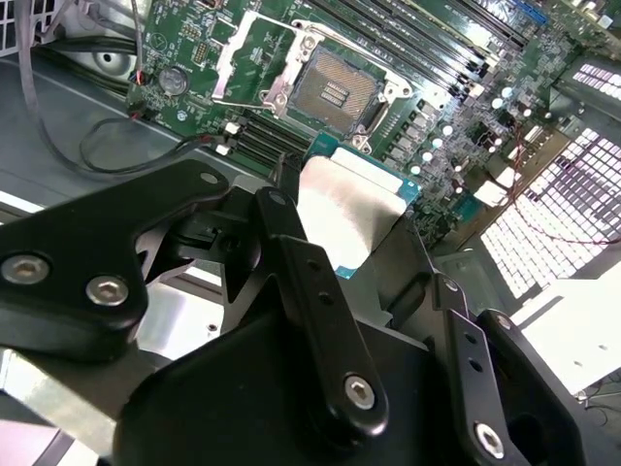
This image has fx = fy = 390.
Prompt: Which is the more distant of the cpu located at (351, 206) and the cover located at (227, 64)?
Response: cover

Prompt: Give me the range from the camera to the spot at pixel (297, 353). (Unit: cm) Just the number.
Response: 7.0

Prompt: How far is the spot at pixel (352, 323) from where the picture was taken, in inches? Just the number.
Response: 3.0

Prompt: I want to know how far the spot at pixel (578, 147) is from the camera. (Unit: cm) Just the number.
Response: 27.3

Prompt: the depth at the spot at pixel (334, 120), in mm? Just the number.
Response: 307

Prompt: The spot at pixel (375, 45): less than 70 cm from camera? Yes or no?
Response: yes

